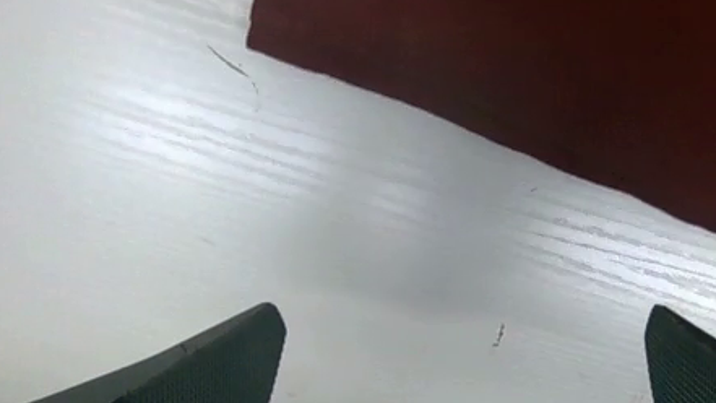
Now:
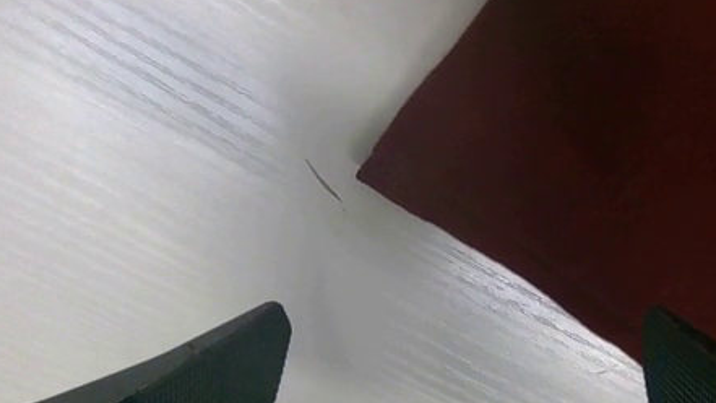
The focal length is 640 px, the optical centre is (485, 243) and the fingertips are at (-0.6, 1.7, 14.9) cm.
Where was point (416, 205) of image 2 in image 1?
[303, 59]
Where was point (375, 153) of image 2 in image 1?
[254, 19]
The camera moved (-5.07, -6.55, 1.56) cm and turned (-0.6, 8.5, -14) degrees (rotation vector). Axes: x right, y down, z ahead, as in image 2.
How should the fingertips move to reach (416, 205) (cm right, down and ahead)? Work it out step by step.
Same point in image 1: (303, 59)
Lens distortion: small
With the camera's turn undone = (303, 59) rotated by (0.6, -8.5, 14) degrees = (250, -10)
Parallax in y = -10 - 205 = -215 px
Pixels from centre = -10 - 243 = -253 px
Depth = (focal length · move down - pixels from centre · move ahead) / parallax = (640 · (-6.55) - (-253) · 1.56) / (-215) = (-4192 - (-394.68)) / (-215) = -3797.32 / (-215) = 17.7 cm
Right of the camera = (x - centre x) · depth / focal length = (416 - 485) · 17.7 / 640 = -1.9 cm
Down from the camera = (y - centre y) · depth / focal length = (205 - 243) · 17.7 / 640 = -1.1 cm
Offset = (right, down, depth) - fingertips = (-1.9, -1.1, 17.7) - (-0.6, 1.7, 14.9) = (-1.3, -2.8, 2.8) cm
Is that point where the fingertips would close? no
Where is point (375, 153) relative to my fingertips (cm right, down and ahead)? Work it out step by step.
Same point in image 1: (254, 19)
Lens distortion: small
With the camera's turn undone = (254, 19) rotated by (0.6, -8.5, 14) degrees = (208, -67)
Parallax in y = -67 - 153 = -220 px
Pixels from centre = -67 - 243 = -310 px
Depth = (focal length · move down - pixels from centre · move ahead) / parallax = (640 · (-6.55) - (-310) · 1.56) / (-220) = (-4192 - (-483.6)) / (-220) = -3708.4 / (-220) = 16.9 cm
Right of the camera = (x - centre x) · depth / focal length = (375 - 485) · 16.9 / 640 = -2.9 cm
Down from the camera = (y - centre y) · depth / focal length = (153 - 243) · 16.9 / 640 = -2.4 cm
Offset = (right, down, depth) - fingertips = (-2.9, -2.4, 16.9) - (-0.6, 1.7, 14.9) = (-2.3, -4.1, 2.0) cm
Is that point where the fingertips would close? no
